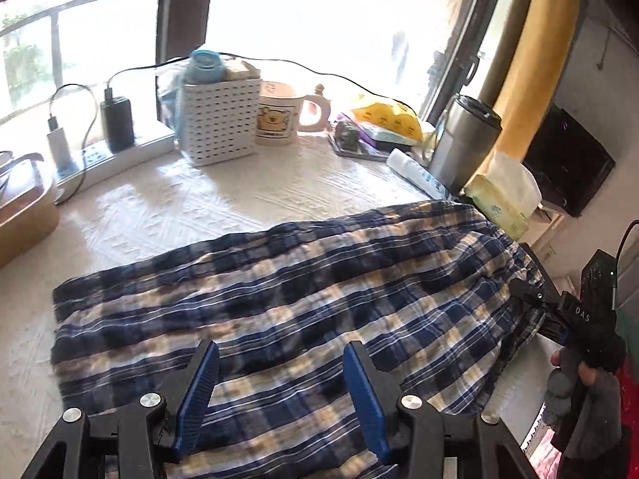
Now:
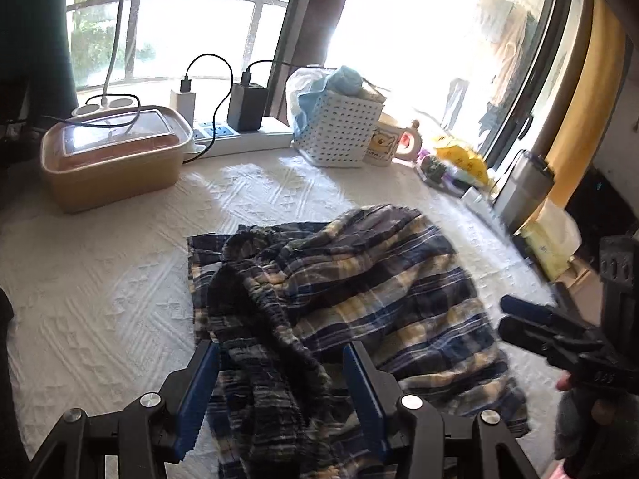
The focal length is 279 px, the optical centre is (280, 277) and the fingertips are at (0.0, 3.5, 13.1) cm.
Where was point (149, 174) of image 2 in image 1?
[25, 231]
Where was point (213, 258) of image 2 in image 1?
[73, 307]
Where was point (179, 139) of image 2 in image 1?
[43, 190]
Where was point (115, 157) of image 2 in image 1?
out of view
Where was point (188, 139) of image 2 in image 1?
[48, 188]
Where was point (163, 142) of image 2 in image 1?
[28, 199]
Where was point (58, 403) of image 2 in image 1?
out of view
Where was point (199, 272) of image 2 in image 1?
[58, 326]
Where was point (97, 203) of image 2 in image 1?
out of view
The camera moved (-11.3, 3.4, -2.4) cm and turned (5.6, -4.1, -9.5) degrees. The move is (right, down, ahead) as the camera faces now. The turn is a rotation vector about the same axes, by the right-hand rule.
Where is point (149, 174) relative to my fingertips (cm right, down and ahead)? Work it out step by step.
Same point in image 1: (25, 231)
Lens distortion: too large to triangulate
Depth by eye ≈ 24.8 cm
Right of the camera ≈ -13.3 cm
Down from the camera ≈ -10.5 cm
Offset = (right, down, depth) - fingertips = (-13.3, -10.5, 24.8) - (0.0, 3.5, 13.1) = (-13.3, -14.0, 11.7) cm
Would closing now pinch that exact spot? no
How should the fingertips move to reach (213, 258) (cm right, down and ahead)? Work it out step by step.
Same point in image 1: (73, 307)
Lens distortion: too large to triangulate
Depth by eye ≈ 21.1 cm
Right of the camera = (x - centre x) × depth / focal length = (213 - 280) × 21.1 / 279 = -5.1 cm
Down from the camera = (y - centre y) × depth / focal length = (258 - 277) × 21.1 / 279 = -1.4 cm
Offset = (right, down, depth) - fingertips = (-5.1, -1.4, 21.1) - (0.0, 3.5, 13.1) = (-5.1, -4.9, 8.0) cm
Would closing now pinch that exact spot? no
